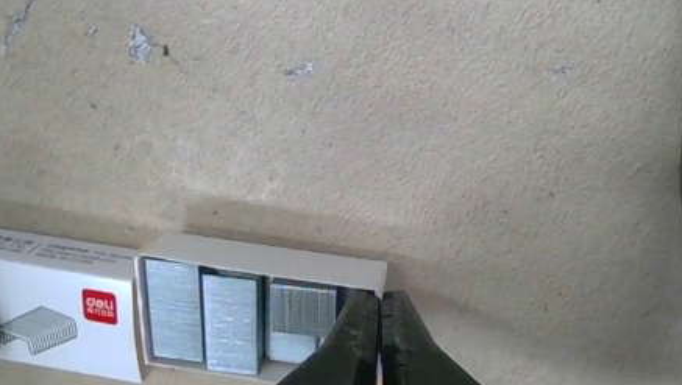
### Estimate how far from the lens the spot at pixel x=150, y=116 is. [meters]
0.161

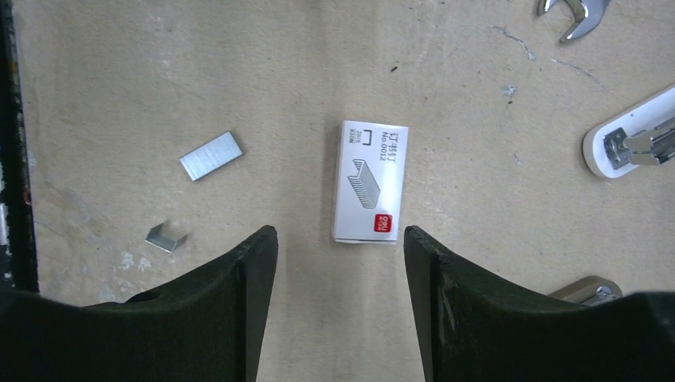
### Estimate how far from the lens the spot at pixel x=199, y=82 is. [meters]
0.162

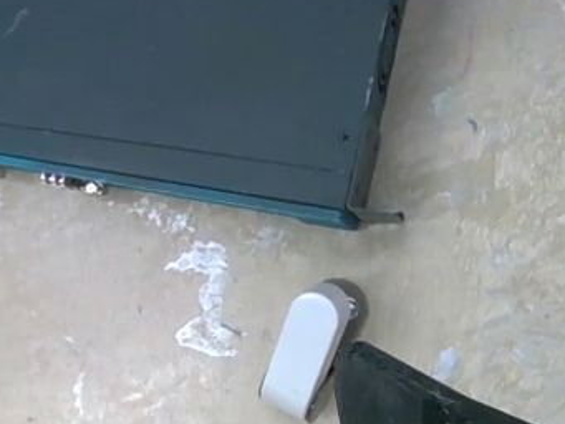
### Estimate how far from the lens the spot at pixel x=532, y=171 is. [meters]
0.338

